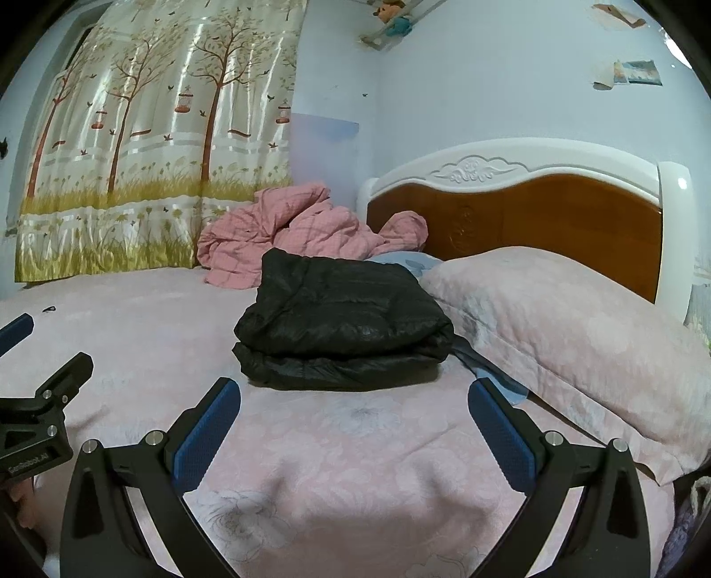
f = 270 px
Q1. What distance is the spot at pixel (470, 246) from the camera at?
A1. 84.8 cm

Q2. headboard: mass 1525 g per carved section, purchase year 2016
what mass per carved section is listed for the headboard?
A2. 1525 g

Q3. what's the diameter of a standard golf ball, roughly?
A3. about 43 mm

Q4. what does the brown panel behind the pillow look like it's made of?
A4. wood

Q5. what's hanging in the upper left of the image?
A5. It's a shiny curtain printed with trees and grass.

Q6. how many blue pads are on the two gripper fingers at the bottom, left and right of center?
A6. two

